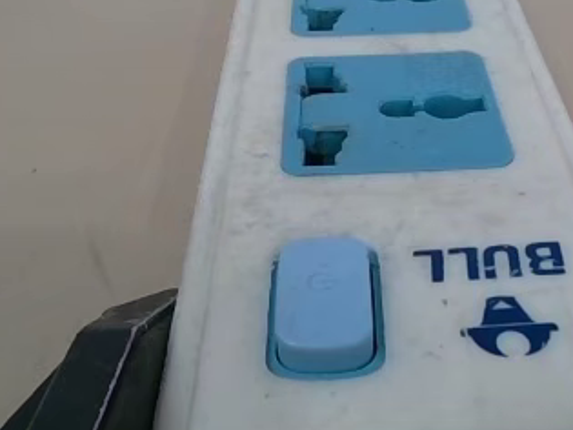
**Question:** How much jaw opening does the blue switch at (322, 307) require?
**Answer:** About 1 centimetre across.

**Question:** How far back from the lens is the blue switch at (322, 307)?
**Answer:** Approximately 7 centimetres.

